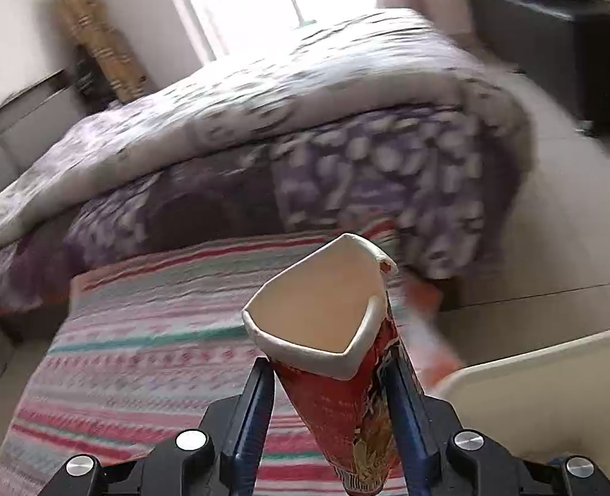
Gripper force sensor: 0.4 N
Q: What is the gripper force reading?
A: The gripper force reading is 0.4 N.
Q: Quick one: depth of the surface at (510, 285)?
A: 0.628 meters
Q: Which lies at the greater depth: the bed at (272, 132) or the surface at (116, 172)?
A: the surface at (116, 172)
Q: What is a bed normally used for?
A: A bed is normally used for sleeping or resting.
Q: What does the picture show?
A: A black gripper holds a crumpled red paper cup with a pale inside above a striped cloth, with a bed covered in patterned bedding behind it.
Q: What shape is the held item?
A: A tapered, crumpled cup shape
